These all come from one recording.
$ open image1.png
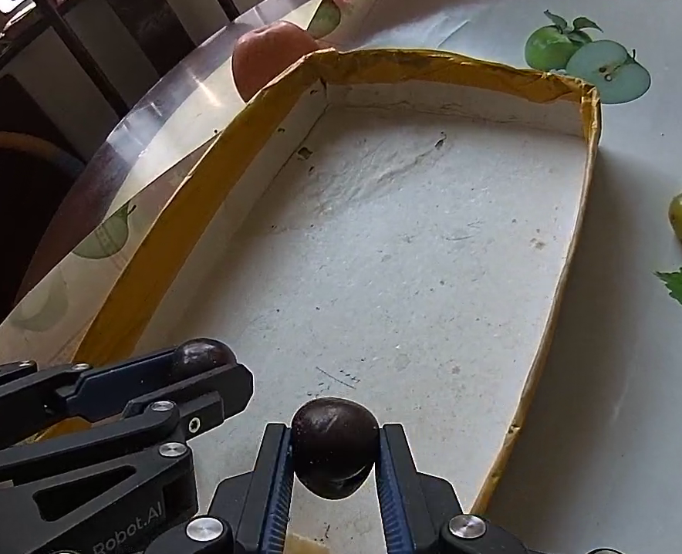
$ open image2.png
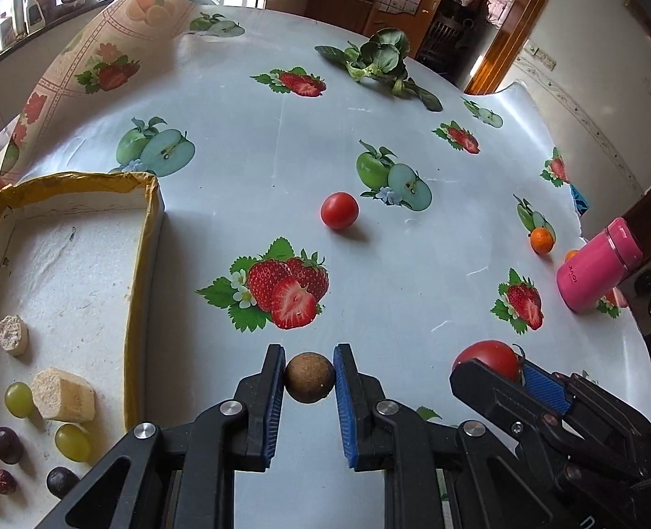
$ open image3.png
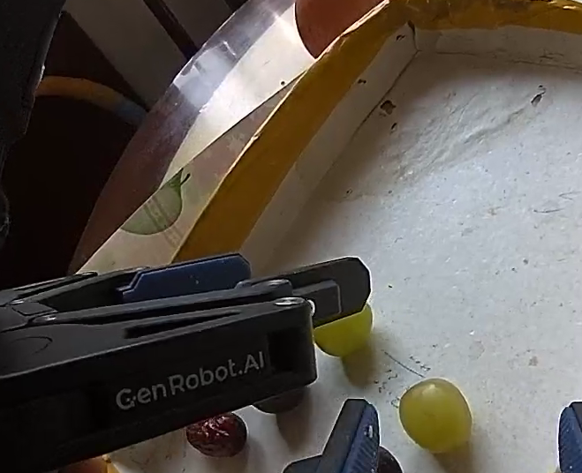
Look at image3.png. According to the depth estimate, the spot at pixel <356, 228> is 26 cm from the camera.
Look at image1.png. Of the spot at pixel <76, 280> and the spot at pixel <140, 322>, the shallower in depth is the spot at pixel <140, 322>.
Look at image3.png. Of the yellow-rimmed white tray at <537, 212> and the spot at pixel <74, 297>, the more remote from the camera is the yellow-rimmed white tray at <537, 212>.
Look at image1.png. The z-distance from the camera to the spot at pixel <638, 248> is 19 cm.
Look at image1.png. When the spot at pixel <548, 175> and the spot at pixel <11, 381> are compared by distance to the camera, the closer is the spot at pixel <11, 381>.
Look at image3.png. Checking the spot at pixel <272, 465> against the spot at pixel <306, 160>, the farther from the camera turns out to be the spot at pixel <306, 160>.
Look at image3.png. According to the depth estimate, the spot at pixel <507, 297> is 20 cm from the camera.
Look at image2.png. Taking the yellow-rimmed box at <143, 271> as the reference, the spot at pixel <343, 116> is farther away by 15 cm.
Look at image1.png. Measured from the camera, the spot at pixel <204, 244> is 26 cm away.
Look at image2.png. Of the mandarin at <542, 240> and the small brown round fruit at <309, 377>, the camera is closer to the small brown round fruit.
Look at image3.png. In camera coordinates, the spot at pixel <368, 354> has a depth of 22 cm.
